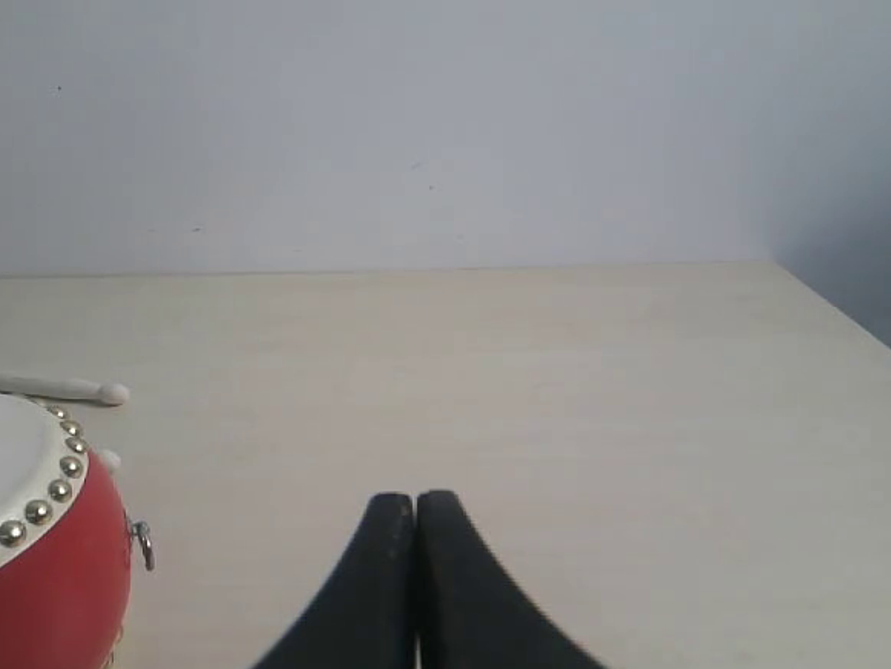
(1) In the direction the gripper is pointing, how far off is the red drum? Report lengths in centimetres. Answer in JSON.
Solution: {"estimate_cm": 12.5}
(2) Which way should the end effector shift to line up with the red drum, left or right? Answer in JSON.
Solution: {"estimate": "left"}
